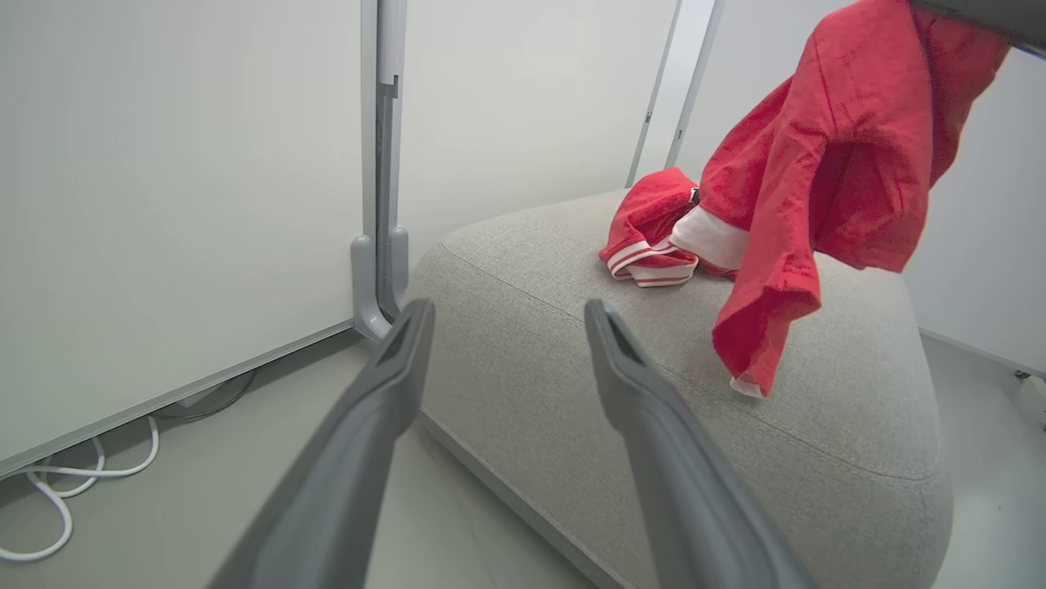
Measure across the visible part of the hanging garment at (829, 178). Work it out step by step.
Physical span ≈ 13.9 cm
Edges: (759, 102), (907, 262)
Span in the image = sqrt((907 - 759)^2 + (262 - 102)^2) = 218 px
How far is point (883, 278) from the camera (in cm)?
53.3
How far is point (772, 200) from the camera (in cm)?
23.1
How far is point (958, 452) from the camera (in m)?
0.725
